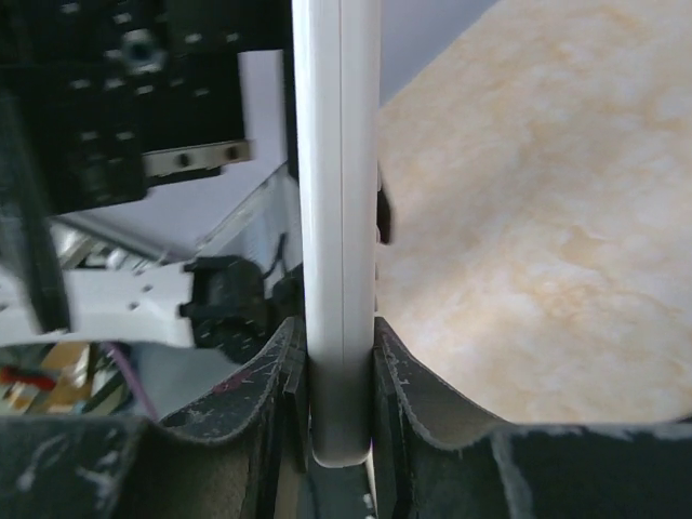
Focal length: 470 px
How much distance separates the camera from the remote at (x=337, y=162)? 10 centimetres.
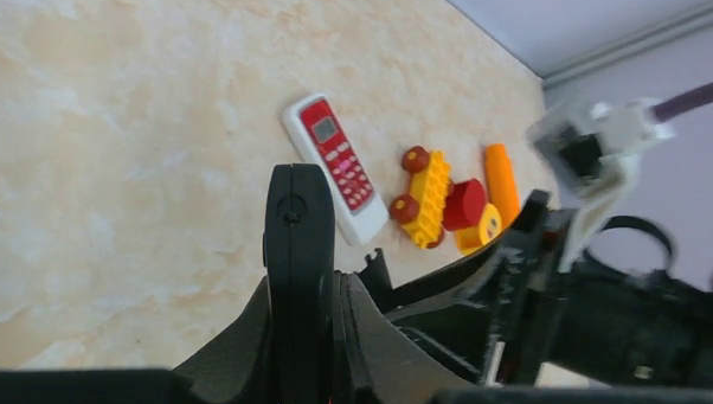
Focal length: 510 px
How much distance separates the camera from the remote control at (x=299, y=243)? 10 centimetres.
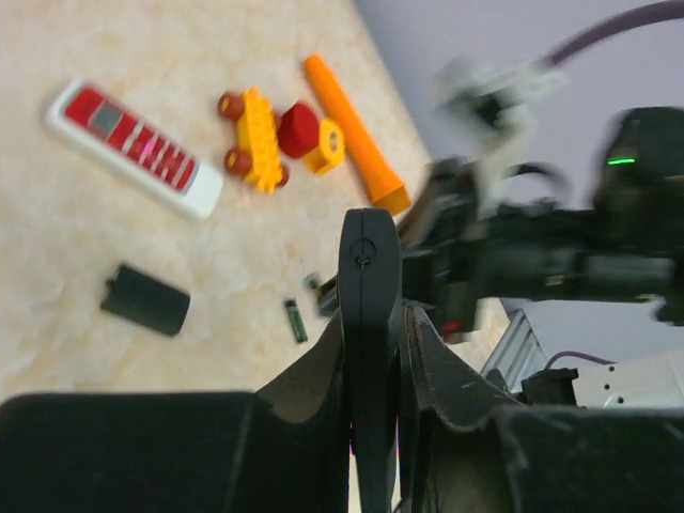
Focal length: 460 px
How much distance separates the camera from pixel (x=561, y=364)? 85 centimetres.
